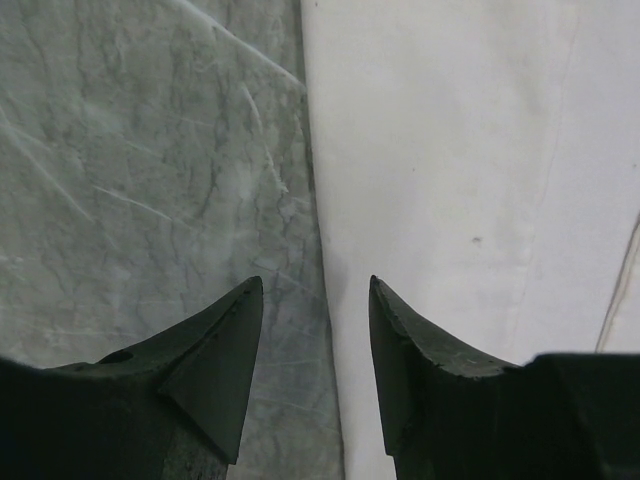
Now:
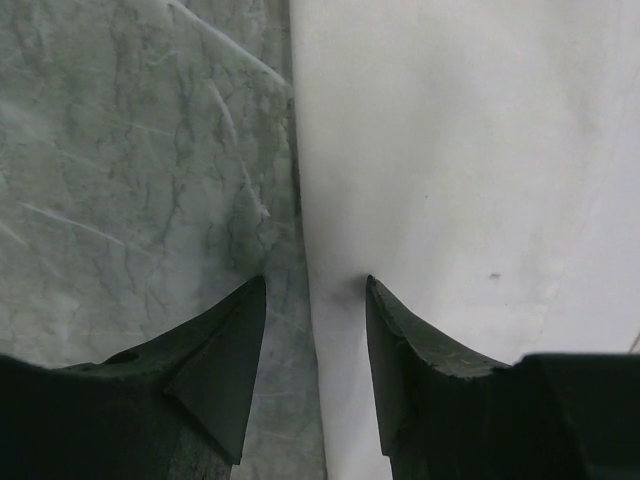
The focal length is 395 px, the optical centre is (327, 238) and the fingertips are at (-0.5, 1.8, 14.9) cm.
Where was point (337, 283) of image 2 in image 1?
[346, 252]
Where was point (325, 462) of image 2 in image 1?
[341, 436]
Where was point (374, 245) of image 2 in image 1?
[374, 216]
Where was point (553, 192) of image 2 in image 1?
[515, 163]
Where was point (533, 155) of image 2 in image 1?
[495, 133]
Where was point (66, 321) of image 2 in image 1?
[119, 291]
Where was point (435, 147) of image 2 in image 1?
[417, 129]
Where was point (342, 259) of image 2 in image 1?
[349, 230]
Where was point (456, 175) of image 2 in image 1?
[436, 152]
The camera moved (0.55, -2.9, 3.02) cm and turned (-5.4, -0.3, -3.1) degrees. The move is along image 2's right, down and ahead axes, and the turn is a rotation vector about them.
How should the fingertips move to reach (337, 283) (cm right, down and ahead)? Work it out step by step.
In image 1: (346, 252)
Lens distortion: small
Corrected for the turn = (346, 252) rotated by (5.4, 0.3, 3.1) degrees = (348, 216)
Disparity in y = 216 - 283 = -67 px
Pixels from centre = 216 - 238 = -22 px
Depth = (focal length * move down - pixels from centre * move ahead) / disparity = (395 * (-2.9) - (-22) * 3.02) / (-67) = (-1145.5 - (-66.44)) / (-67) = -1079.06 / (-67) = 16.1 cm
Right of the camera = (x - centre x) * depth / focal length = (337 - 327) * 16.1 / 395 = 0.4 cm
Down from the camera = (y - centre y) * depth / focal length = (283 - 238) * 16.1 / 395 = 1.8 cm
From the fingertips = (right, down, depth) - fingertips = (0.4, 1.8, 16.1) - (-0.5, 1.8, 14.9) = (0.9, 0.0, 1.2) cm
Would closing now pinch that exact spot? maybe
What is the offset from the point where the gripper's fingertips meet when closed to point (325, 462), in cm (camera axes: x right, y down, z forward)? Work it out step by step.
In image 1: (341, 436)
Lens distortion: small
Corrected for the turn = (341, 436) rotated by (5.4, 0.3, 3.1) degrees = (333, 392)
Disparity in y = 392 - 462 = -70 px
Pixels from centre = 392 - 238 = 154 px
Depth = (focal length * move down - pixels from centre * move ahead) / disparity = (395 * (-2.9) - 154 * 3.02) / (-70) = (-1145.5 - 465.08) / (-70) = -1610.58 / (-70) = 23.0 cm
Right of the camera ≈ -0.1 cm
Down from the camera ≈ 13.2 cm
From the fingertips = (right, down, depth) - fingertips = (-0.1, 13.2, 23.0) - (-0.5, 1.8, 14.9) = (0.4, 11.4, 8.1) cm
Would closing now pinch that exact spot? no
